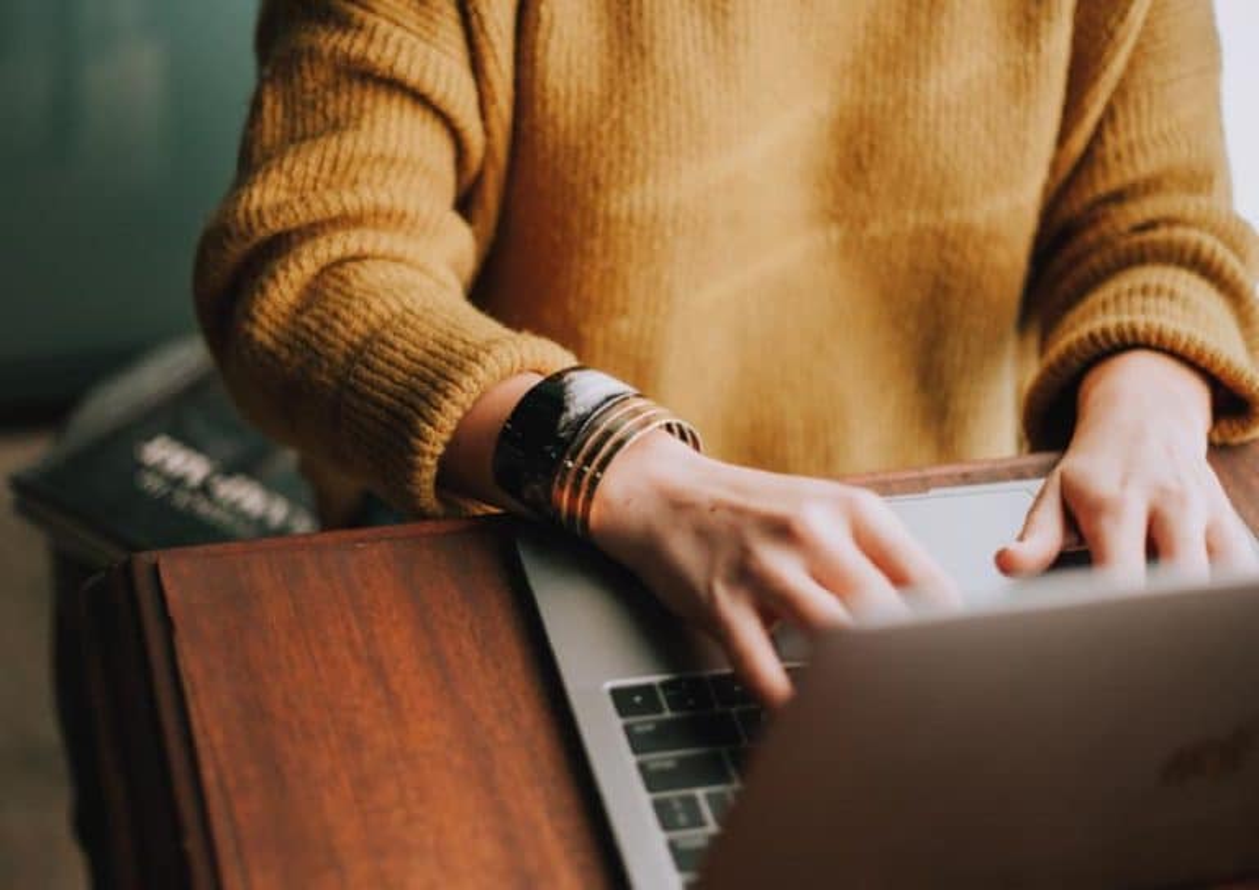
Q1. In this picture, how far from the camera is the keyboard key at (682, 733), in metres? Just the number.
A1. 0.828

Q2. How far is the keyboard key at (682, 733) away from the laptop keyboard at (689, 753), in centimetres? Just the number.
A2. 0.9

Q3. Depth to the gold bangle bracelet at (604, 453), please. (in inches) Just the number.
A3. 36.0

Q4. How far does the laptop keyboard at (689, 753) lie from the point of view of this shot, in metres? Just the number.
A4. 0.821

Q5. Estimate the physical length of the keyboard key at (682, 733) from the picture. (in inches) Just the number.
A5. 1.6

